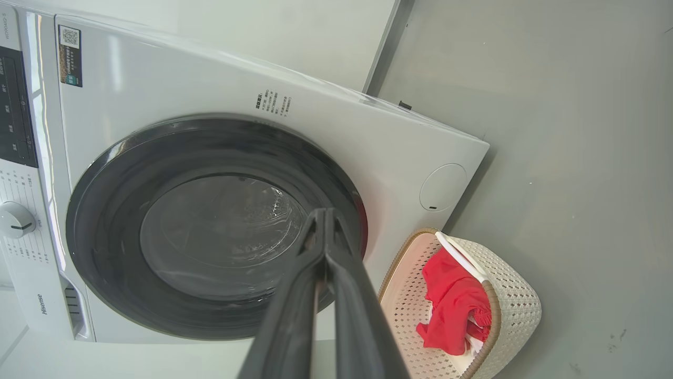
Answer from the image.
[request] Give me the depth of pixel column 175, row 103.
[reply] 0.352 m
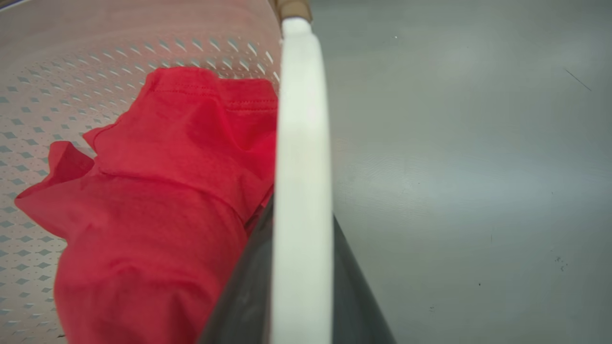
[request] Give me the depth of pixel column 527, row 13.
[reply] 0.278 m
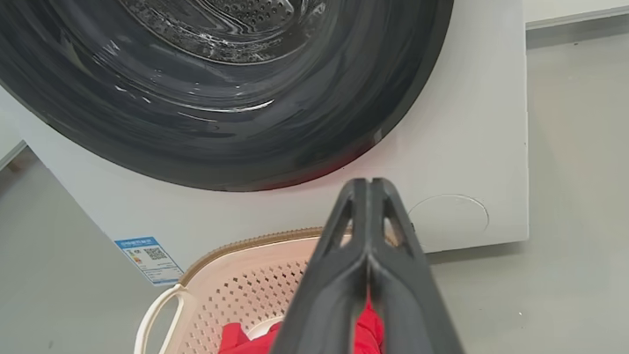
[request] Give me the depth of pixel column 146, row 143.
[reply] 0.526 m
